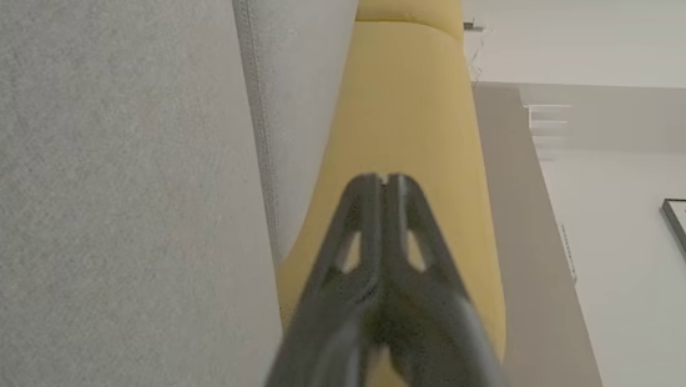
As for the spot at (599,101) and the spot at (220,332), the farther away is the spot at (599,101).
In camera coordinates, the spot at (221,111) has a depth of 39.6 cm.
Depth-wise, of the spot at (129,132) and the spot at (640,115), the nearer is the spot at (129,132).
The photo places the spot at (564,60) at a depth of 225.3 cm.
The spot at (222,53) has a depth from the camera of 40.2 cm.
